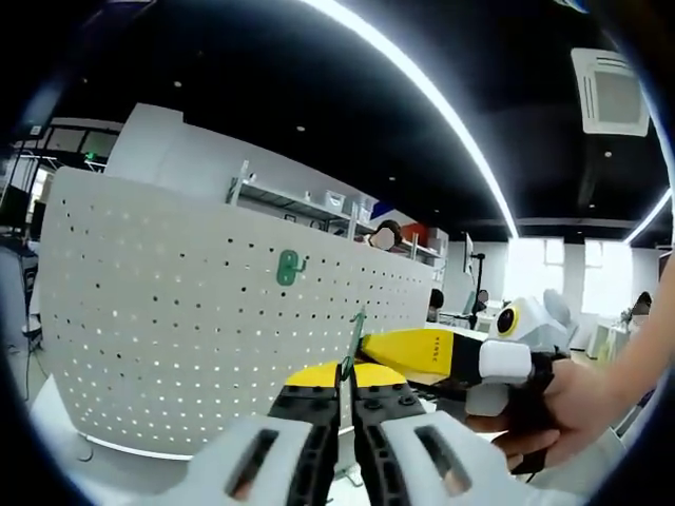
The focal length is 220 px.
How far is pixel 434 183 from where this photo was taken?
10.669 feet

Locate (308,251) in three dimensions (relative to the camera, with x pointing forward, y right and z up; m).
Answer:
(0.290, -0.043, 0.009)

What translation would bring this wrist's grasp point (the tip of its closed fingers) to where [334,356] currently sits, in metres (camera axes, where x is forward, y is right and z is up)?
(0.202, -0.007, -0.105)

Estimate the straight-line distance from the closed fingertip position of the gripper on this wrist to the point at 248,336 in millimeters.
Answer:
166

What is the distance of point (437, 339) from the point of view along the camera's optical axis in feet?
0.325

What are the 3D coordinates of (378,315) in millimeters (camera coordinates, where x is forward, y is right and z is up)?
(385, 66, -103)

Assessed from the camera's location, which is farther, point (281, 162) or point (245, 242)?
point (281, 162)

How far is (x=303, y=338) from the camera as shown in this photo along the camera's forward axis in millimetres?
290

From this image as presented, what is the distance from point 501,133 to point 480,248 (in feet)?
12.462

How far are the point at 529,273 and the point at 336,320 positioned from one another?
586.7 cm

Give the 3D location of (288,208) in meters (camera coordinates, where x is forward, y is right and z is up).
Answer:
(2.741, -0.671, 0.633)

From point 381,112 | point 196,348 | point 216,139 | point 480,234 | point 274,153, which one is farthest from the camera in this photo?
point 480,234

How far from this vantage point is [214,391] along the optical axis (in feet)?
0.684

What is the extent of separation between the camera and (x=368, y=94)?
1.752 m

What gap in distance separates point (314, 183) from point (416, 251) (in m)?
1.916

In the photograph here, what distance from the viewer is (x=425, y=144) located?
7.868ft

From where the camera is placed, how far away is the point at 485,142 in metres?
2.069

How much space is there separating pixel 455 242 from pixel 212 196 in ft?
17.186

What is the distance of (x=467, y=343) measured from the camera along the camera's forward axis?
3.74 inches

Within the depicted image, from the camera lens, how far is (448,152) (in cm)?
242.4

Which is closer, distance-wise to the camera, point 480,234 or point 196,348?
point 196,348

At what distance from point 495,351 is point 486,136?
2.929 metres

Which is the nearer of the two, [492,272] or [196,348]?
[196,348]

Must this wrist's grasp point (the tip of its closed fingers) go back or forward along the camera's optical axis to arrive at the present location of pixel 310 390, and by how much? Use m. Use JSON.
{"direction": "back", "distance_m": 0.044}

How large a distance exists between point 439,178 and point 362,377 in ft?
11.750

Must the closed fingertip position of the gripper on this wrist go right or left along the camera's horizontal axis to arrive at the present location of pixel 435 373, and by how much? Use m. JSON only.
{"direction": "right", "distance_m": 0.048}

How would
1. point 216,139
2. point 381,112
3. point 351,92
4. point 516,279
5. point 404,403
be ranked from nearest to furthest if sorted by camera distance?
point 404,403 < point 351,92 < point 381,112 < point 216,139 < point 516,279
